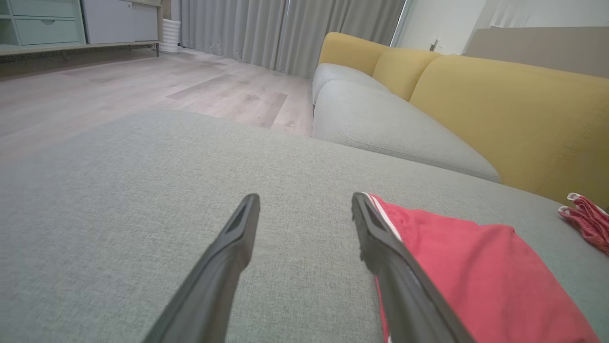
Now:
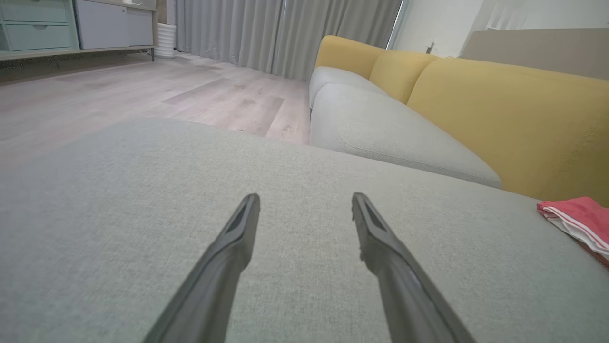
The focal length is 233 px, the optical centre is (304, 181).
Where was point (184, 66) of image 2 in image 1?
[189, 62]
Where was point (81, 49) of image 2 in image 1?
[87, 44]
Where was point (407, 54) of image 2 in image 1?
[411, 51]
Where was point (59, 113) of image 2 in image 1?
[67, 107]
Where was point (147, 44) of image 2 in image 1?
[152, 39]
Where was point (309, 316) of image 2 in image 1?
[312, 282]
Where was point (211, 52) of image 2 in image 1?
[214, 48]
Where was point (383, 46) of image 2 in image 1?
[387, 44]
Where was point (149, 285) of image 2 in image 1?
[171, 251]
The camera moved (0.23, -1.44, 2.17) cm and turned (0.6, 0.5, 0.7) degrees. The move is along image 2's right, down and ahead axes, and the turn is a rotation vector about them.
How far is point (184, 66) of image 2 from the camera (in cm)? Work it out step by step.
Same point in image 1: (189, 62)
Lens distortion: small
Without the rotation = (189, 62) rotated by (-0.6, -0.5, -0.7) degrees = (186, 66)
Shift in x = 186 - 184 = 2 px, too small to triangulate
Depth by eye ~ 258.8 cm
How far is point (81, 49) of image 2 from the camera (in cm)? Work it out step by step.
Same point in image 1: (87, 44)
Lens distortion: too large to triangulate
Depth by eye ~ 158.9 cm
